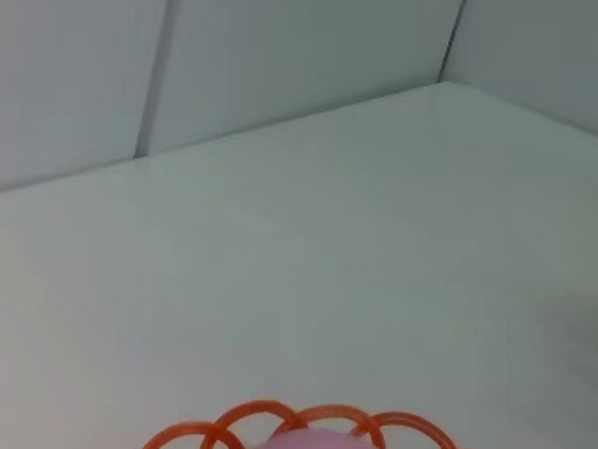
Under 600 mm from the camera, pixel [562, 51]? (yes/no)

no

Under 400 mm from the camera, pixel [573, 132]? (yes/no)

no

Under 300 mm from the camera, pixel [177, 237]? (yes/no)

no

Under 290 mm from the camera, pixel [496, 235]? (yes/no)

no

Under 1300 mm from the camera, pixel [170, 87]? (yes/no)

yes

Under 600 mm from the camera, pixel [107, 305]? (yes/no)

yes

